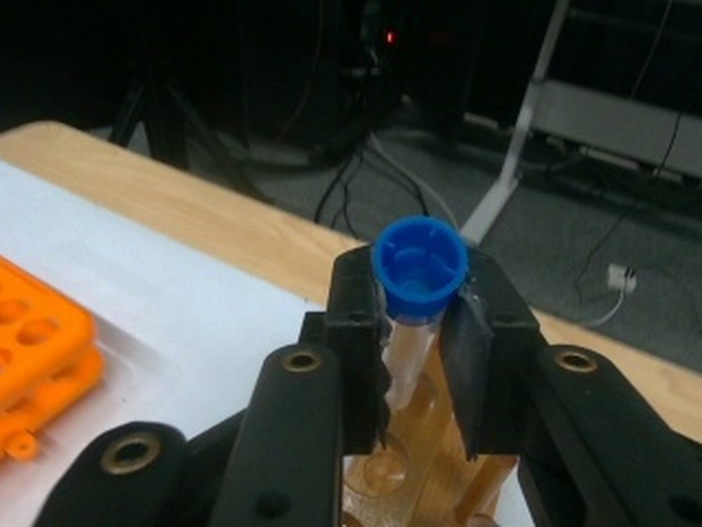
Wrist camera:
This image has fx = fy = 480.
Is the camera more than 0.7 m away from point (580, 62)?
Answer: Yes.
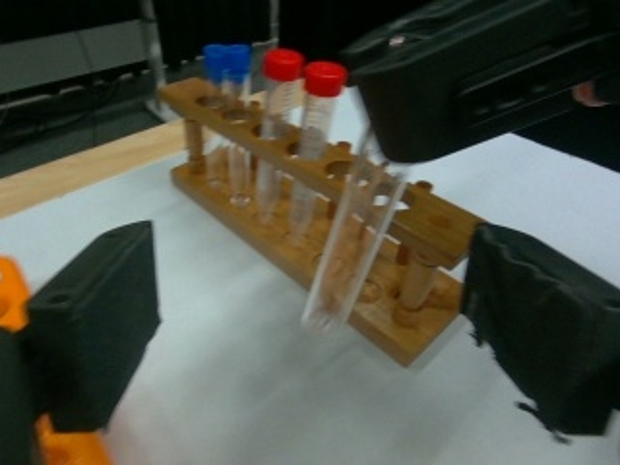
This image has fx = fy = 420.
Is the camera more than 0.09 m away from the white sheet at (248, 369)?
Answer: Yes.
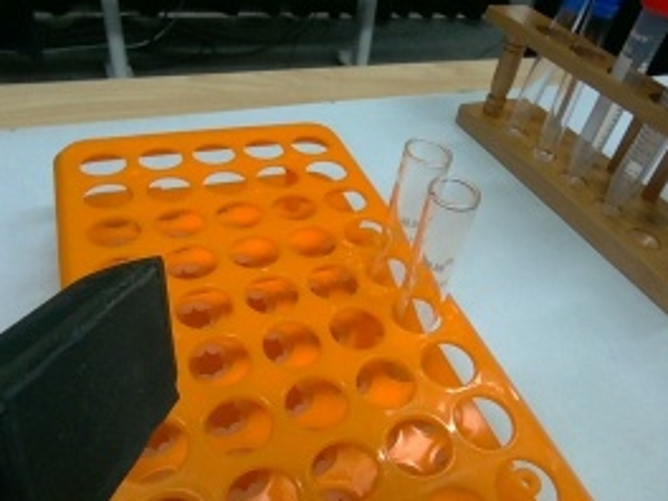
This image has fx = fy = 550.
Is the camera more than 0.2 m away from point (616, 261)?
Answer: Yes.
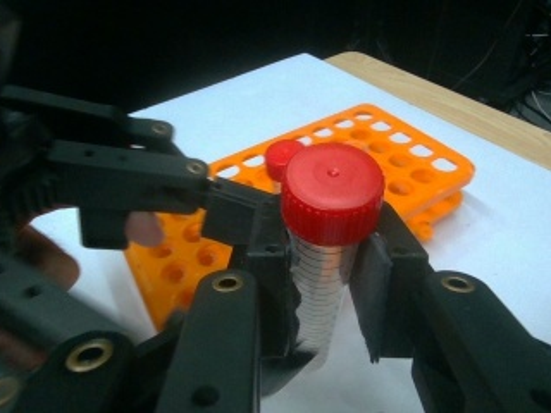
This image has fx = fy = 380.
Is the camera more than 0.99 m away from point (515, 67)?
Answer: Yes.
